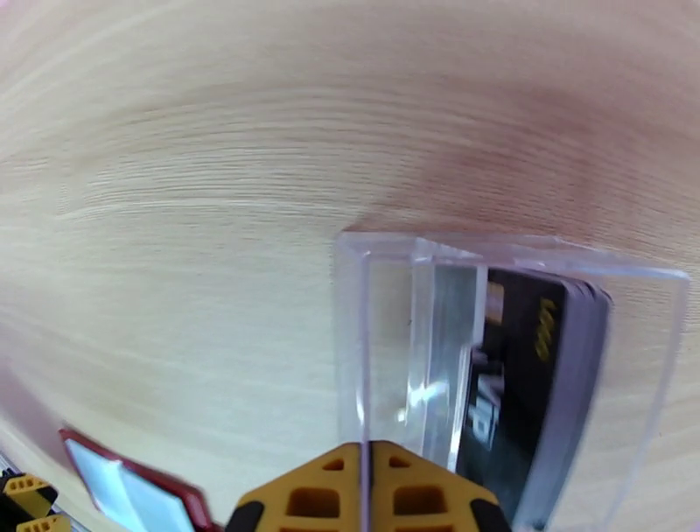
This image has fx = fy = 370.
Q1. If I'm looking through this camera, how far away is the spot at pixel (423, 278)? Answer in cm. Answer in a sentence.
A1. Relative to the camera, the spot at pixel (423, 278) sits at a depth of 14.7cm.

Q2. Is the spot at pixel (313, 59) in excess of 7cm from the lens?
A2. Yes

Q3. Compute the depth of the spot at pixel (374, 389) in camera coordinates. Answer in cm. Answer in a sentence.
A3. The spot at pixel (374, 389) appears at a camera distance of 15.9cm.

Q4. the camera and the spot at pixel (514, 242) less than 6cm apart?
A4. No

